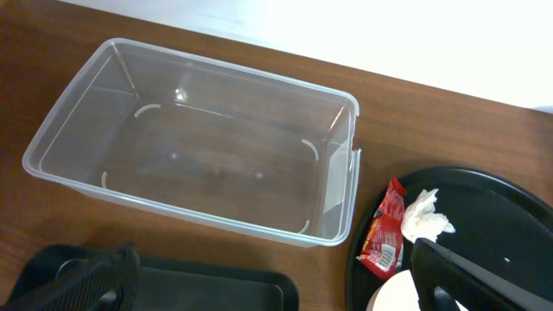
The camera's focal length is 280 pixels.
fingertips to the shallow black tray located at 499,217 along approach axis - 9.9 in
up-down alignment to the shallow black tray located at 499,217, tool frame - down: 7.3 in
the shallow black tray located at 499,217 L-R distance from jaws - right: 12.7 in
